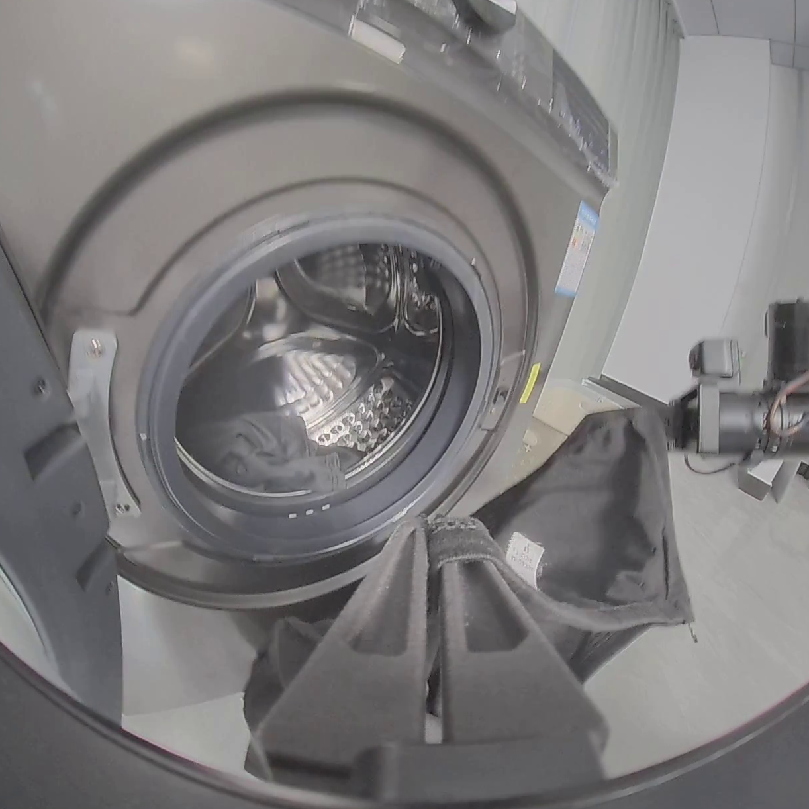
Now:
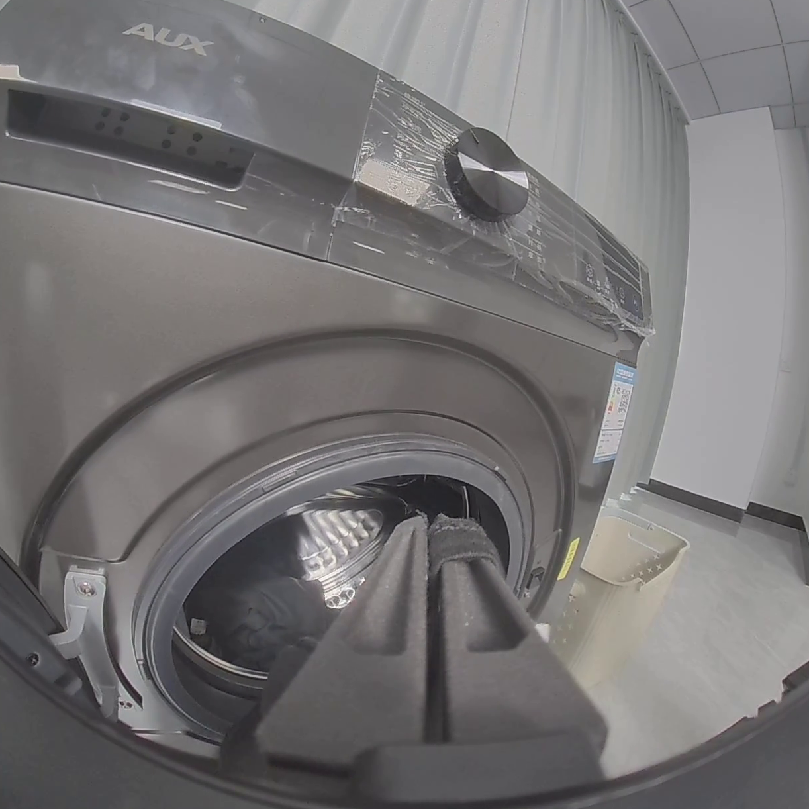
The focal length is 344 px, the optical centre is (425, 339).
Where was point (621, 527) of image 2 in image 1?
[574, 397]
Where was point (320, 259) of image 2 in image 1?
[341, 32]
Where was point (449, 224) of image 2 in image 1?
[449, 29]
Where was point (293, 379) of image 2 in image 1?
[308, 135]
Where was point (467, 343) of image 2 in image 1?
[455, 135]
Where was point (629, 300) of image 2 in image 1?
[597, 147]
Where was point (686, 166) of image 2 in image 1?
[675, 76]
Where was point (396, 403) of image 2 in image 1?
[392, 177]
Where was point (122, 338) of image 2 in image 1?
[166, 78]
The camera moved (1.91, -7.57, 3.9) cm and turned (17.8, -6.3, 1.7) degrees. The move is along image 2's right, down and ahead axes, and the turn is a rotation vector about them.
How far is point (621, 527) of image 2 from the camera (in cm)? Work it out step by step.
Match in image 1: (574, 397)
Lens distortion: too large to triangulate
Depth by eye ≈ 81.0 cm
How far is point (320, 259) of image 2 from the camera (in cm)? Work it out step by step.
Match in image 1: (341, 32)
Lens distortion: too large to triangulate
Depth by eye ≈ 15.9 cm
